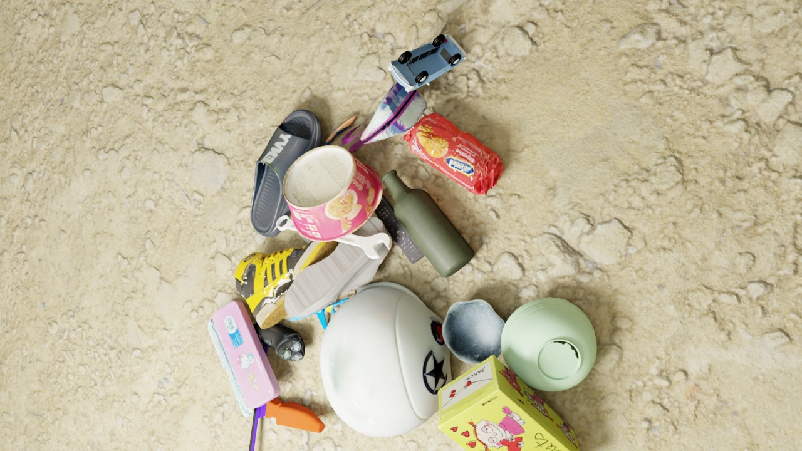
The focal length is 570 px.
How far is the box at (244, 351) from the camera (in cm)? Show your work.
Opposite edges: (222, 307), (263, 405)
True span across the line of sight ≈ 21.5 cm
Apparent span = sqrt((263 - 222)^2 + (405 - 307)^2) = 106 px
Distance from the camera = focal length * true span / apparent span = 570 * 21.5 / 106 = 115.6 cm
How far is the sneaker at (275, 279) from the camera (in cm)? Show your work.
Opposite edges: (325, 241), (262, 328)
True span across the line of sight ≈ 20.7 cm
Apparent span = sqrt((325 - 262)^2 + (328 - 241)^2) = 107 px
Distance from the camera = focal length * true span / apparent span = 570 * 20.7 / 107 = 110.3 cm
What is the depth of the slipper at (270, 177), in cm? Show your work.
Opposite edges: (311, 112), (254, 229)
True span across the line of sight ≈ 25.0 cm
Apparent span = sqrt((311 - 254)^2 + (229 - 112)^2) = 130 px
Distance from the camera = focal length * true span / apparent span = 570 * 25.0 / 130 = 109.6 cm
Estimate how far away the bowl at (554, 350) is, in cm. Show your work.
Opposite edges: (500, 344), (596, 344)
True span across the line of sight ≈ 14.9 cm
Apparent span = 596 - 500 = 96 px
Distance from the camera = focal length * true span / apparent span = 570 * 14.9 / 96 = 88.5 cm
